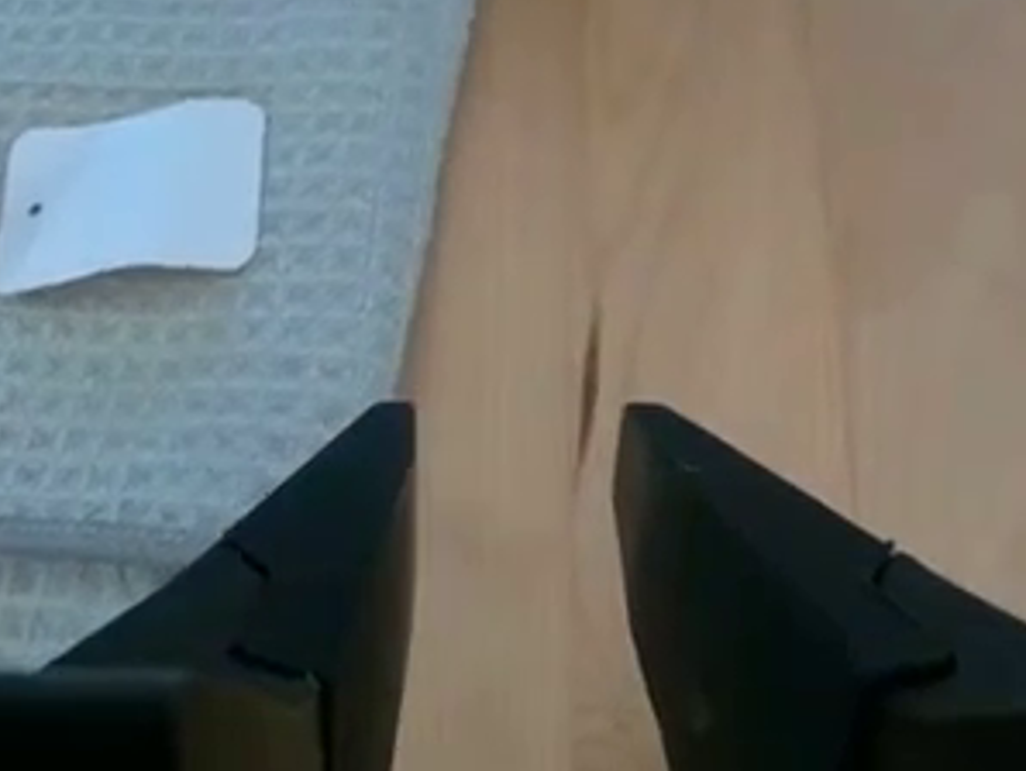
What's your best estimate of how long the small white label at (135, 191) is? 5.2cm.
